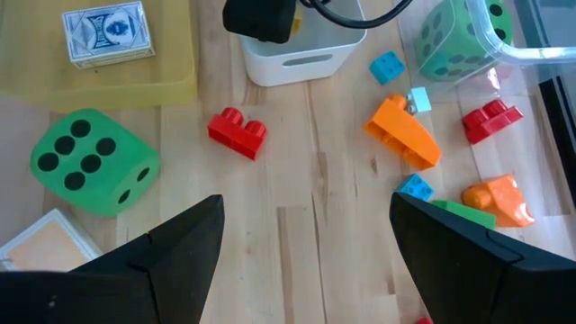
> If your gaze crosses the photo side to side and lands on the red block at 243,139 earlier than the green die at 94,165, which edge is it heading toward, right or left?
left
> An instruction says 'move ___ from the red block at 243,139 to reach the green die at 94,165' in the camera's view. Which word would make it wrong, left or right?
right
